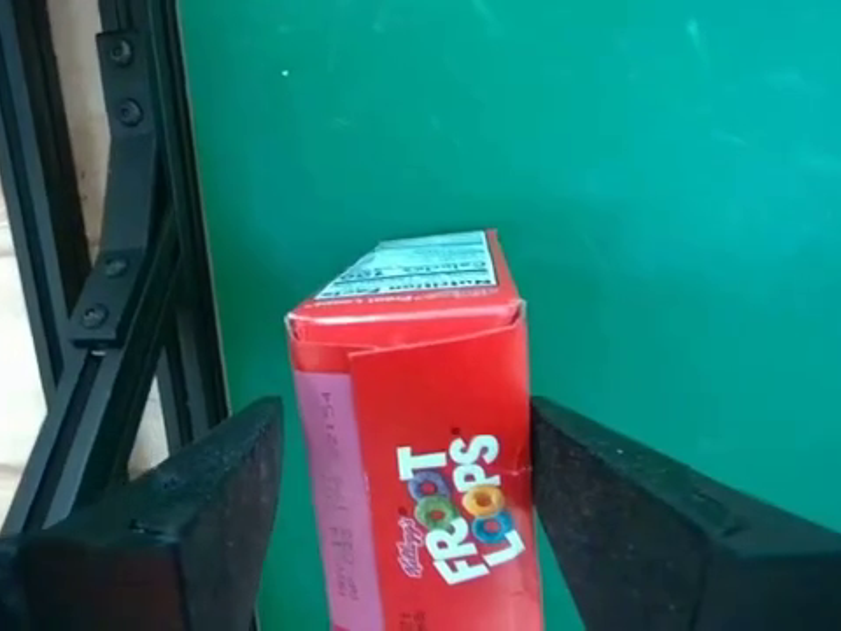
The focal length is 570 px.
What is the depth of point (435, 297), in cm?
9.5
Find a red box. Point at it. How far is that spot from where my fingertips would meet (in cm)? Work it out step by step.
Where the fingertips would meet: at (404, 420), depth ≈ 11.0 cm
Red box: at (407, 335), depth ≈ 9.2 cm
Forward = object depth − fingertip depth = 9.2 − 11.0 = -1.8 cm
Right of the fingertips ≈ -0.1 cm
Down from the fingertips ≈ -1.7 cm
Straight-line distance = √(forward² + right² + down²) = √((-1.8)² + (-0.1)² + (-1.7)²) = 2.5 cm
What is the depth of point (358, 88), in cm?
20.2
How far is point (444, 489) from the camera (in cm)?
9.9
